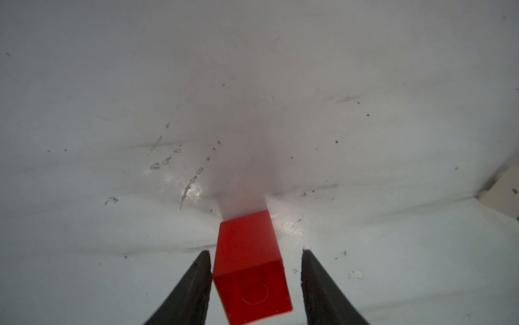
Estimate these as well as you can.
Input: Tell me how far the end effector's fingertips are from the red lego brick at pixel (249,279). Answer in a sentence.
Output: The straight-line distance between the gripper tips and the red lego brick at pixel (249,279) is 1.2 cm.
